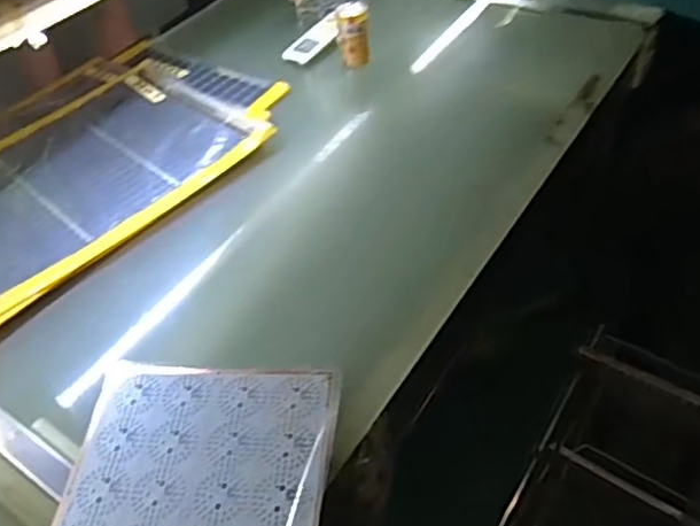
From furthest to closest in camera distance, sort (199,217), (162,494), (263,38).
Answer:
(263,38)
(199,217)
(162,494)

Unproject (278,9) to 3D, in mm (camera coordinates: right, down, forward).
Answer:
(-143, -504, 1319)

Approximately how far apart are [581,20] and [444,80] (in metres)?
0.423

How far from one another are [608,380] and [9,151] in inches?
39.68

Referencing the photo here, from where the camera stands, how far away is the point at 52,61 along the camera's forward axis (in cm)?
194.9

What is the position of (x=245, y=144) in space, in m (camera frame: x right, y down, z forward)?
(-0.157, -0.177, 0.989)

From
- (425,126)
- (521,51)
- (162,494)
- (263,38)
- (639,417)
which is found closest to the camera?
(162,494)

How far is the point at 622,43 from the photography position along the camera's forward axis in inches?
52.24

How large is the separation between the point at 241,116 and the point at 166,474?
1.948 feet

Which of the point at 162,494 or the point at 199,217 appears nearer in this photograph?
the point at 162,494

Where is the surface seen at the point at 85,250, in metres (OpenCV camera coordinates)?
(-0.347, -0.016, 0.859)

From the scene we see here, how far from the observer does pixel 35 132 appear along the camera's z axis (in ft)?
3.510

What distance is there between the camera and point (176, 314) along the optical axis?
1.140 metres

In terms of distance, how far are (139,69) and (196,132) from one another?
264 millimetres

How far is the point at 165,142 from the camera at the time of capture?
1019mm

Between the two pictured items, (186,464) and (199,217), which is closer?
(186,464)

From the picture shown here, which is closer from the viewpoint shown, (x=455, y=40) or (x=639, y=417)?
(x=639, y=417)

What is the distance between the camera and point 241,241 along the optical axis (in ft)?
3.995

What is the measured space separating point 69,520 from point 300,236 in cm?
74.1

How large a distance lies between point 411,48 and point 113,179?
100.1cm

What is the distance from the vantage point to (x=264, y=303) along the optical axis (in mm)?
1231

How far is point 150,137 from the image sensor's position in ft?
3.386

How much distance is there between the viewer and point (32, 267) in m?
0.834
